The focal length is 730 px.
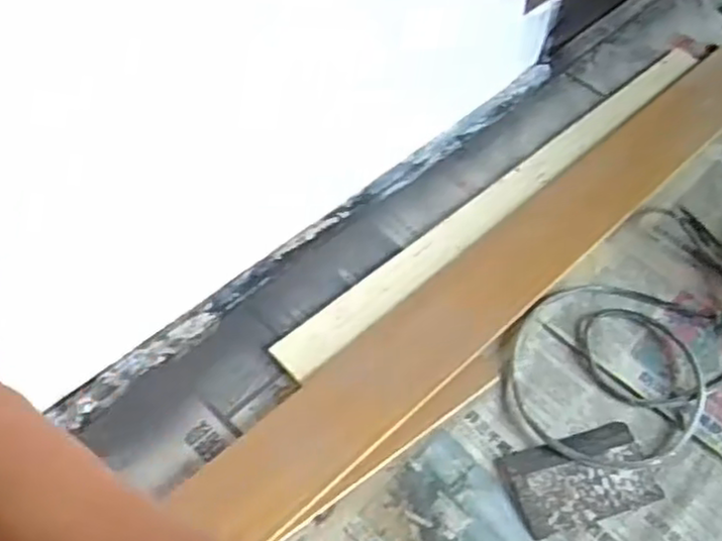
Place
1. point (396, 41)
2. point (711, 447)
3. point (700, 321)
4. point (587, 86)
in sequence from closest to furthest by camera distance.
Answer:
point (711, 447) < point (700, 321) < point (396, 41) < point (587, 86)

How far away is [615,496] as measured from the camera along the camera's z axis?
22.59 inches

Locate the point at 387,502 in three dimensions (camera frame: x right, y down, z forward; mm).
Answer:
(21, 182, 574)

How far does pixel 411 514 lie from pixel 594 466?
0.508ft

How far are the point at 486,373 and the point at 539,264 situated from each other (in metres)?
0.130

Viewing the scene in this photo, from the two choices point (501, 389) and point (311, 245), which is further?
point (311, 245)

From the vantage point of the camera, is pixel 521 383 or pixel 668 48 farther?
pixel 668 48

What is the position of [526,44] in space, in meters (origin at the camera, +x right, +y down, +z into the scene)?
(0.192, -0.262, 0.838)

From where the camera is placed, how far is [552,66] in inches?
34.55

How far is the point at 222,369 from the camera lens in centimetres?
64.3

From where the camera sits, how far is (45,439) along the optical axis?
341 millimetres

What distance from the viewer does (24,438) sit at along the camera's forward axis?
13.27 inches

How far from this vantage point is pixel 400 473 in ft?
1.916

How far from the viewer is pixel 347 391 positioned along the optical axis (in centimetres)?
62.2

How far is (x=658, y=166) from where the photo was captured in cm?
77.2

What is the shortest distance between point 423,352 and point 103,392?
0.275 m

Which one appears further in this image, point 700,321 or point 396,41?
point 396,41

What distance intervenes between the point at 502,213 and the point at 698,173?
8.98 inches

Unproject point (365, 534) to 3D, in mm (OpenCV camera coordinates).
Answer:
(3, 202, 558)

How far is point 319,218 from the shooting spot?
741 mm

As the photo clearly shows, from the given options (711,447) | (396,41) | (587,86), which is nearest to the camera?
(711,447)

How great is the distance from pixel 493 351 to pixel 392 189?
21.4cm

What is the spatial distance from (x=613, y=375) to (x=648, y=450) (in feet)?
0.239
